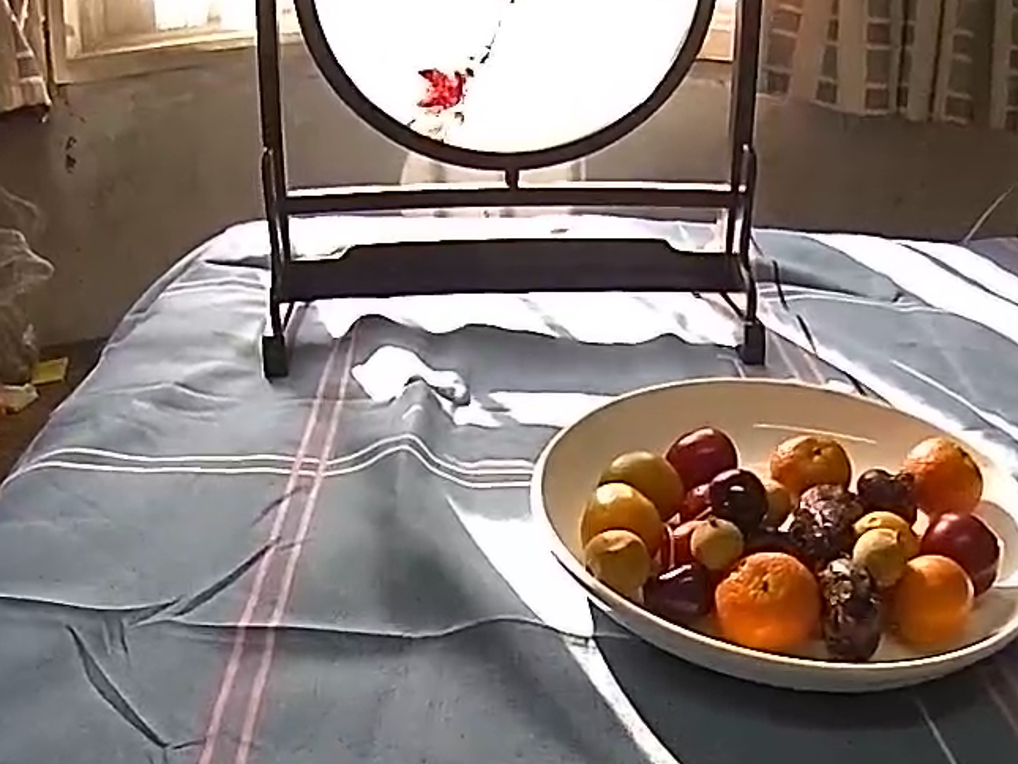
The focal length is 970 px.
Q1. If this photo were rotated 360 degrees, which side would the orange at (769,600) be on, left or right?
A1. right

Q2. Which vertical line of a 3x3 composition grid lies closer to the orange at (769,600): left or right?
A2. right

